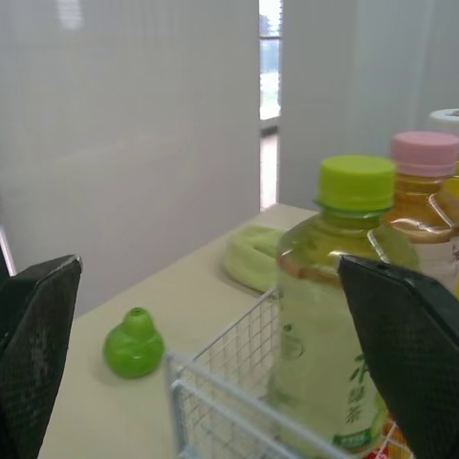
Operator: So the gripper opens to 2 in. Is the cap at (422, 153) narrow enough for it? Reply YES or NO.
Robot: YES
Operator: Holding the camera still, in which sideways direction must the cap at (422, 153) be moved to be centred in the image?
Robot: Left
